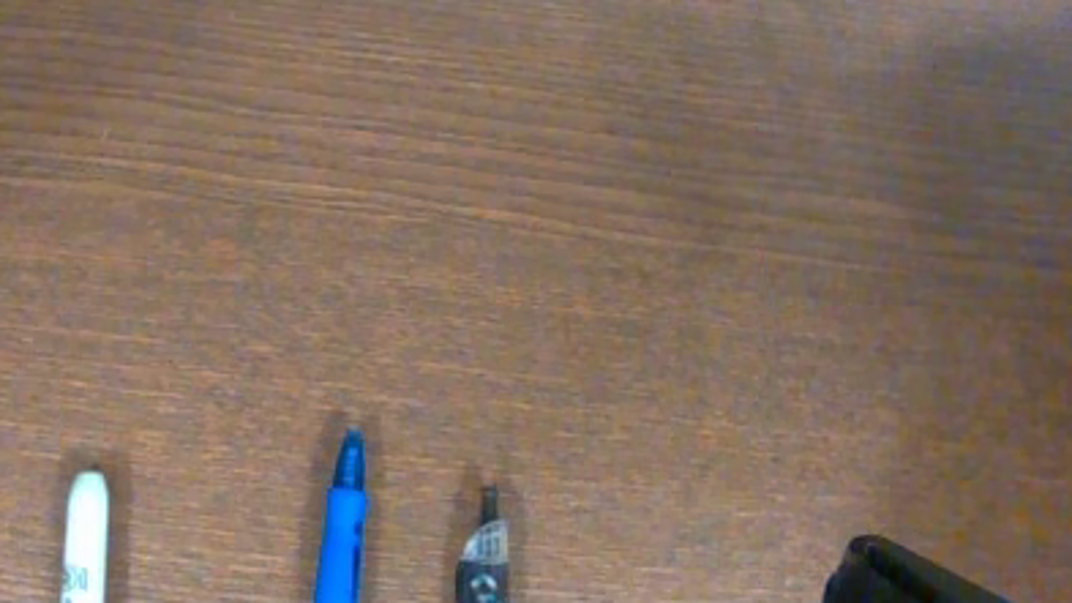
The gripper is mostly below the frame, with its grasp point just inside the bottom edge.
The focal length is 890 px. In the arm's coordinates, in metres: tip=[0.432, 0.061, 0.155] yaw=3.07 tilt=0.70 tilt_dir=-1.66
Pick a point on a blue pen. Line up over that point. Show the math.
Blue pen: pixel (345, 503)
Where the gripper would land: (395, 534)
Gap right in the image ≈ -0.014 m
Gap up in the image ≈ 0.009 m
Image right, in the arm's axes = (cos(yaw), sin(yaw)) = (cos(3.07), sin(3.07)) = (-0.997, 0.072)
Image up, in the arm's axes = (-sin(yaw), cos(yaw)) = (-0.072, -0.997)
Move = gap right × image right + gap up × image up = -0.014 × (-0.997, 0.072) + 0.009 × (-0.072, -0.997) = (0.013, -0.010) m
Target = tip + move = (0.432, 0.061) + (0.013, -0.010) = (0.445, 0.051) m
Distance to move = √(0.013² + (-0.010)²) = 0.016 m
Lined up before the move (within 0.02 m)? 0.016 < 0.02, so yes
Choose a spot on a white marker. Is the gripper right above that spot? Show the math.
White marker: pixel (91, 506)
Where the gripper would land: (395, 534)
Gap right in the image ≈ -0.084 m
Gap up in the image ≈ 0.007 m
Image right, in the arm's axes = (cos(yaw), sin(yaw)) = (cos(3.07), sin(3.07)) = (-0.997, 0.072)
Image up, in the arm's axes = (-sin(yaw), cos(yaw)) = (-0.072, -0.997)
Move = gap right × image right + gap up × image up = -0.084 × (-0.997, 0.072) + 0.007 × (-0.072, -0.997) = (0.083, -0.013) m
Target = tip + move = (0.432, 0.061) + (0.083, -0.013) = (0.515, 0.048) m
Distance to move = √(0.083² + (-0.013)²) = 0.084 m
Lined up (within 0.02 m)? 0.084 ≥ 0.02, so no
